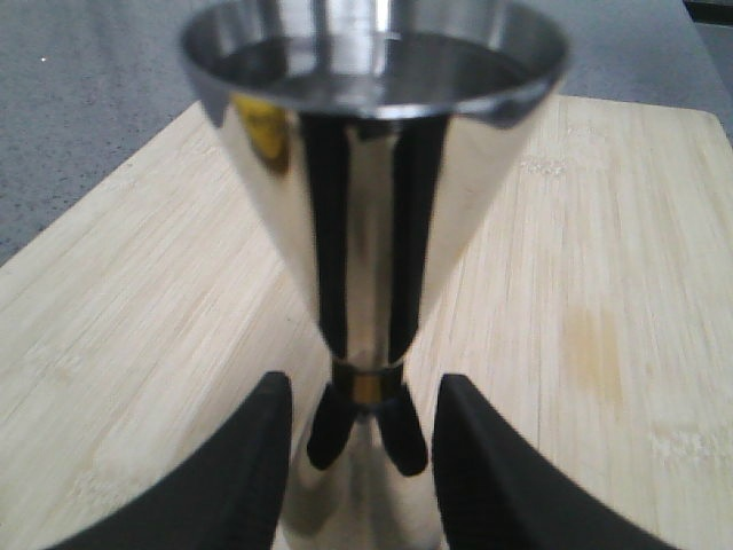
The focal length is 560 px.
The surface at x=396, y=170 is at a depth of 6.2 cm.
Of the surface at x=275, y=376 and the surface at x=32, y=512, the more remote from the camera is the surface at x=32, y=512.
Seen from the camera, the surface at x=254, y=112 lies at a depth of 6.0 cm.
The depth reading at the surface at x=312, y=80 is 9.9 cm.
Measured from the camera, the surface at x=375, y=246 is 6.8 cm away.
